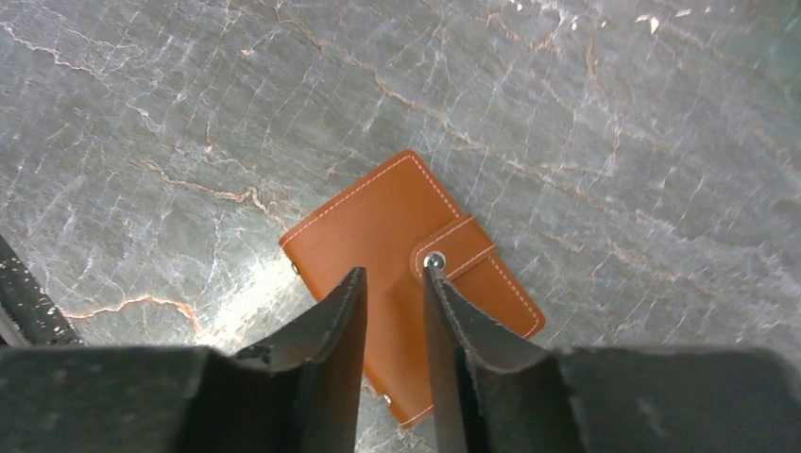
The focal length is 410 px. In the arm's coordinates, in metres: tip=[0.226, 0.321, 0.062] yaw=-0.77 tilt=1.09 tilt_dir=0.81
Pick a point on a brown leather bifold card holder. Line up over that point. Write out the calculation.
Brown leather bifold card holder: at (393, 226)
Going straight down, the gripper lands at: (397, 281)
Gap right in the image: about -0.002 m
Gap up in the image: about 0.025 m
Image right, in the arm's axes = (cos(yaw), sin(yaw)) = (cos(-0.77), sin(-0.77)) = (0.718, -0.696)
Image up, in the arm's axes = (-sin(yaw), cos(yaw)) = (0.696, 0.718)
Move = gap right * image right + gap up * image up = -0.002 * (0.718, -0.696) + 0.025 * (0.696, 0.718) = (0.016, 0.019) m
Goal = tip + move = (0.226, 0.321) + (0.016, 0.019) = (0.242, 0.340) m
Length of the move = sqrt(0.016^2 + 0.019^2) = 0.025 m
Lined up already (within 0.02 m)? 0.025 >= 0.02, so no
